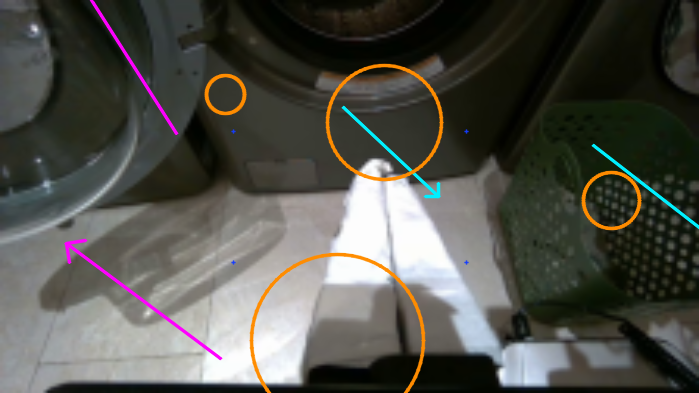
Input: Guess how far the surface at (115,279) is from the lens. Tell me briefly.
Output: Depth: 0.81 meters.
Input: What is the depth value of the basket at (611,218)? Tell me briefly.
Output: About 0.79 meters from the camera.
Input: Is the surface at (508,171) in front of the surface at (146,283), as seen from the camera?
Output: No
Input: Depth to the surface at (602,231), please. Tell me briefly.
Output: About 0.81 meters from the camera.
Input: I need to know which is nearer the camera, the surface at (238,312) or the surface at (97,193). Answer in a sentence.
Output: The surface at (97,193) is closest.
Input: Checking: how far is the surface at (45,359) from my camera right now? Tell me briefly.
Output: Roughly 0.72 meters from the viewpoint.
